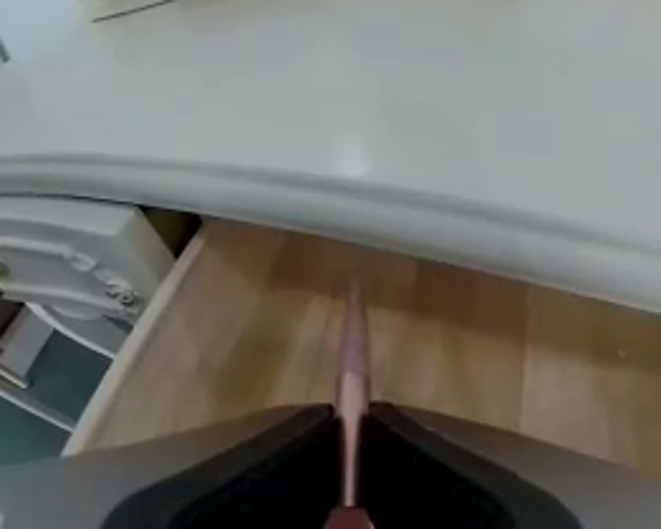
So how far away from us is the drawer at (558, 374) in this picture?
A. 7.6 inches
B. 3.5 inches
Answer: A
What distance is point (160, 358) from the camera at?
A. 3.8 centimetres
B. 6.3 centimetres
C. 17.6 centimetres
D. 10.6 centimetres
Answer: C
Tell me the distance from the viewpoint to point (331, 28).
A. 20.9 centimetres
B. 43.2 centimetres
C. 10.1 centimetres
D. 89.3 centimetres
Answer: A
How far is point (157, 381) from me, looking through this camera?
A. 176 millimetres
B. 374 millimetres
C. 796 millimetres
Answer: A
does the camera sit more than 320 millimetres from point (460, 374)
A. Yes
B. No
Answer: B
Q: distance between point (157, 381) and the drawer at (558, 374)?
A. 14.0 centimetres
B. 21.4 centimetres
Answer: B
